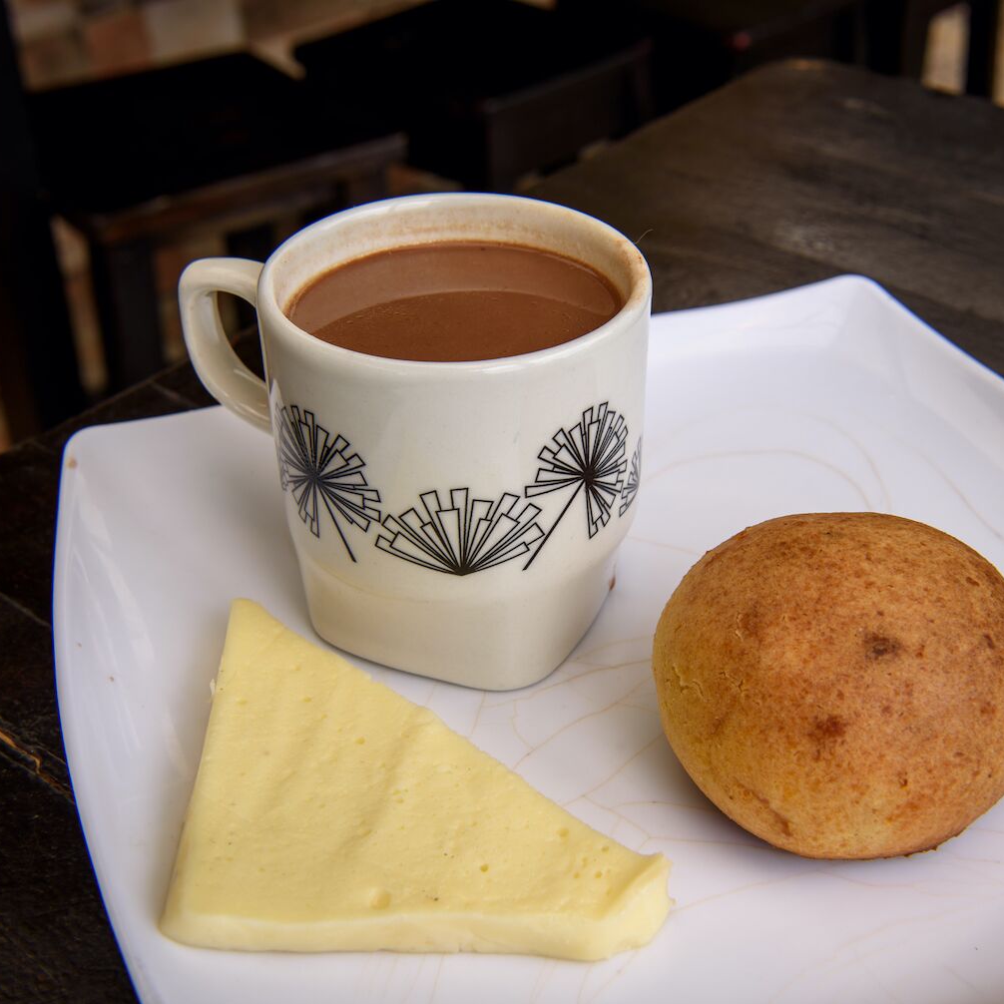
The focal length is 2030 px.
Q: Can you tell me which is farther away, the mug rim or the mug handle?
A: The mug handle, I'd say.
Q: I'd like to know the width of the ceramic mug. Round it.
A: It measures about 8 cm.
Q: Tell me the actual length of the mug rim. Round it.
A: 8 cm end to end.
